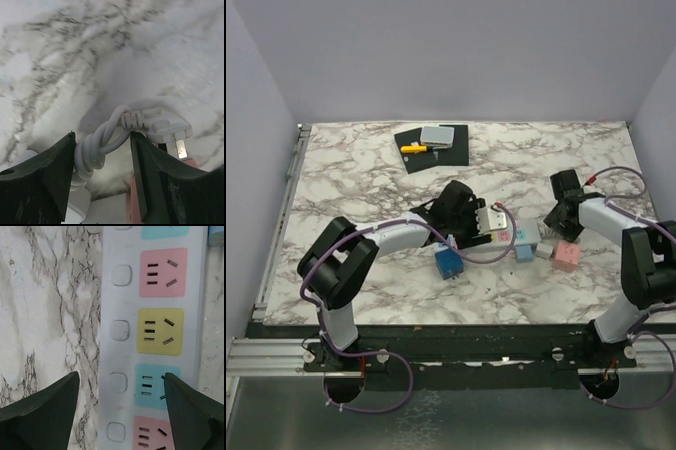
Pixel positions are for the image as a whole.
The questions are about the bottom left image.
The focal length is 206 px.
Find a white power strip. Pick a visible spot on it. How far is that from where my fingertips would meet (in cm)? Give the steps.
Where the fingertips would meet: pixel (122, 377), depth ≈ 14.9 cm
White power strip: pixel (151, 354), depth ≈ 15.8 cm
Forward = object depth − fingertip depth = 15.8 − 14.9 = 0.9 cm
Right of the fingertips ≈ 2.2 cm
Down from the fingertips ≈ -1.7 cm
Total distance = √(forward² + right² + down²) = √(0.9² + 2.2² + (-1.7)²) = 2.9 cm
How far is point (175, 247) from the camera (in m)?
0.145
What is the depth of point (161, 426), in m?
0.161
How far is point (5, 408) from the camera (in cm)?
8.5
